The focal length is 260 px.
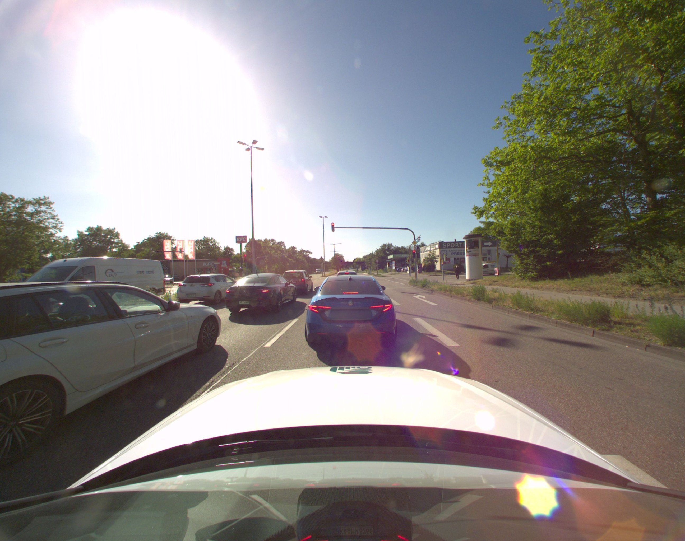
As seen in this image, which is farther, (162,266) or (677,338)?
(162,266)

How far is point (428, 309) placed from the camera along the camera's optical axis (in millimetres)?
9834

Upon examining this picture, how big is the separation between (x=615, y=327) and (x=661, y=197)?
1019cm

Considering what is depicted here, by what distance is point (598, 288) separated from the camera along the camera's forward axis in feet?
34.2

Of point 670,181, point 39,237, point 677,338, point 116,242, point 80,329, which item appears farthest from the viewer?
point 116,242

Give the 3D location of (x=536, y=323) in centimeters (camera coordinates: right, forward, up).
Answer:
(519, 701, -149)

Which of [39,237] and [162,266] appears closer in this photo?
[162,266]

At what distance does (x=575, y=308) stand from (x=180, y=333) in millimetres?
8794

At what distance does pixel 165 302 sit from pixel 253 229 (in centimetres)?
2360

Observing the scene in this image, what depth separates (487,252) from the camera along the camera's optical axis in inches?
2158

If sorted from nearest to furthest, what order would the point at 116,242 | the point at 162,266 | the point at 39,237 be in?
the point at 162,266
the point at 39,237
the point at 116,242

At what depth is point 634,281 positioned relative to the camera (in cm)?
988

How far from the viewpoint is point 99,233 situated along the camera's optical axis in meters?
75.1

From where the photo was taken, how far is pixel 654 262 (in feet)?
30.1

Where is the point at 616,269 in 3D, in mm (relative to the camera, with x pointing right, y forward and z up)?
(12242, 11663, -41)

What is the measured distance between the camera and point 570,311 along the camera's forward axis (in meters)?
6.42

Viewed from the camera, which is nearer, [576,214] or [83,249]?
[576,214]

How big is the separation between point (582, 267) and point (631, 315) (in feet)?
29.2

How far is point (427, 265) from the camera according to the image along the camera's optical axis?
179ft

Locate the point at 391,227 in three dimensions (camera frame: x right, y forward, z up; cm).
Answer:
(427, 2481, 395)

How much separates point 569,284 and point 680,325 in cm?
807

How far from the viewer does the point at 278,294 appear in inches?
379

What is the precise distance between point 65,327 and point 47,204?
30.5m
